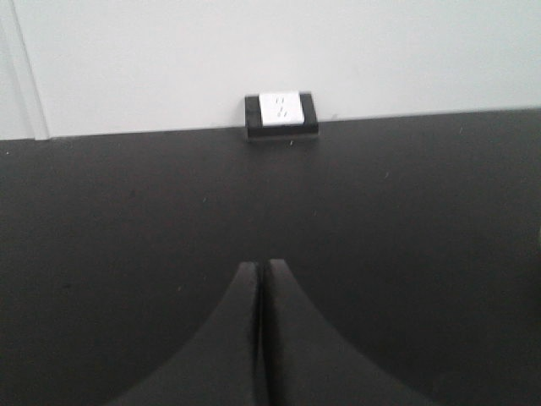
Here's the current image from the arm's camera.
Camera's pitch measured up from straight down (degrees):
61°
